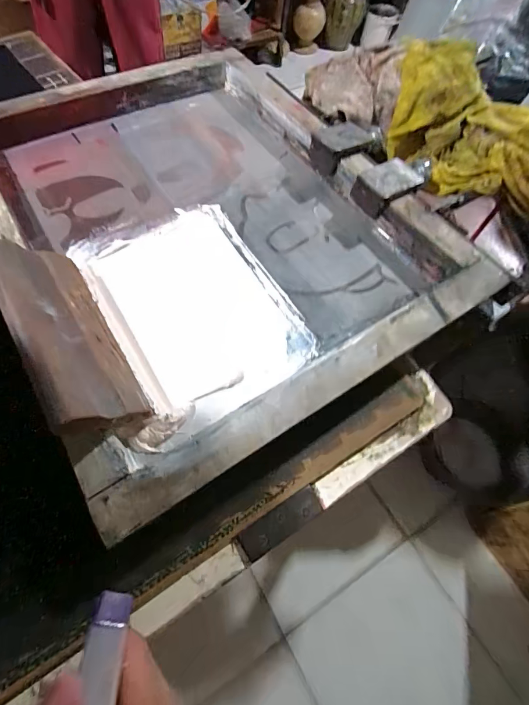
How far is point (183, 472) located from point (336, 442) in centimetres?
15.2

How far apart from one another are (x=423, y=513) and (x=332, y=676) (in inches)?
17.17

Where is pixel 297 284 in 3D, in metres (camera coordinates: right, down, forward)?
(0.037, -0.085, 0.433)

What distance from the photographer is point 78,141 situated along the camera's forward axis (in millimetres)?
488

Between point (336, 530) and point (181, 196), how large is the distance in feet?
3.003

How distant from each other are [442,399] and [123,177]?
493 mm

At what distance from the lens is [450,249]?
43.6cm

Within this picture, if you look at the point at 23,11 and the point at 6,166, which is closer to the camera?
the point at 6,166

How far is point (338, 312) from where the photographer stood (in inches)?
16.59

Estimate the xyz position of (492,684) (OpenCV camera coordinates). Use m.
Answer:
(0.498, 0.731, 0.919)

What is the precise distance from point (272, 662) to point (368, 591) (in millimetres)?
280

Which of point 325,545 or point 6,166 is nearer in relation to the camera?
point 6,166

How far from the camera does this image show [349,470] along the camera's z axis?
0.360m

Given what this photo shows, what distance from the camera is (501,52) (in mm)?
780

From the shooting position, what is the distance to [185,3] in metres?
1.531

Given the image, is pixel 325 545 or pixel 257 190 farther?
pixel 325 545

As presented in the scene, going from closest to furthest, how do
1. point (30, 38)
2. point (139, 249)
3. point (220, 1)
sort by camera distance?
point (139, 249), point (30, 38), point (220, 1)

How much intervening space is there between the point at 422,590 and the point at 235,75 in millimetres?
1196

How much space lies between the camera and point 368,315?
0.424 metres

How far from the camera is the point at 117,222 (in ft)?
1.443

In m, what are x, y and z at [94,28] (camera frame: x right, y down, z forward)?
(-0.582, -1.108, 1.075)

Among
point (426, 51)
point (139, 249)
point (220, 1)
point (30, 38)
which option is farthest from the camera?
point (220, 1)

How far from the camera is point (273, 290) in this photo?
426 millimetres
